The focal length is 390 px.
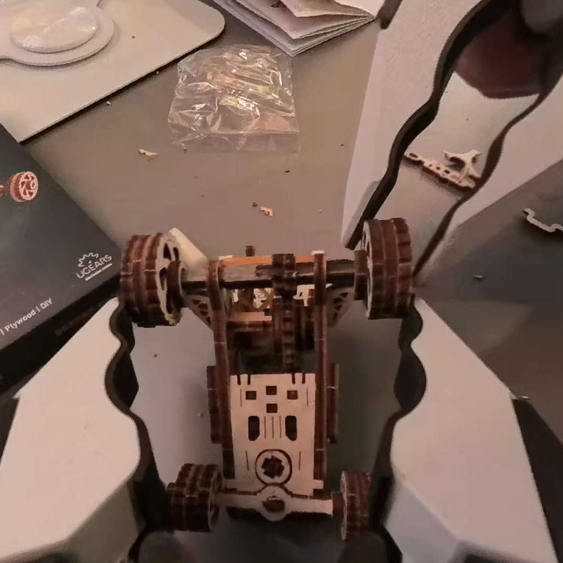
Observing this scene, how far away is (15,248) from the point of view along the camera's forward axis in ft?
0.597

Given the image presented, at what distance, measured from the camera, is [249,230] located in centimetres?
22.6

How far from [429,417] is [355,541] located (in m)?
0.033

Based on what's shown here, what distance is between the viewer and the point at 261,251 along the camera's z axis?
0.219 metres

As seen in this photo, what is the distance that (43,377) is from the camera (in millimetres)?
87

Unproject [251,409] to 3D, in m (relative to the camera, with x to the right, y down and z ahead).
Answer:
(-0.011, 0.045, 0.132)

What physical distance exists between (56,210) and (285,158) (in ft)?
0.453

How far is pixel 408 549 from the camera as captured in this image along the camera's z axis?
6.4 centimetres

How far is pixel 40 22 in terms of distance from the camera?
1.049ft

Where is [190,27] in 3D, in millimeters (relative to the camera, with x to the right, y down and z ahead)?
(-73, -197, 338)

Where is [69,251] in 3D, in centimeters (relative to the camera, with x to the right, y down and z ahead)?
(-10.0, -1.3, 18.3)

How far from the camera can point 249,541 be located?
0.138 metres

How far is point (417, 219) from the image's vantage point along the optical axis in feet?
0.775

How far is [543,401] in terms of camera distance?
0.577ft
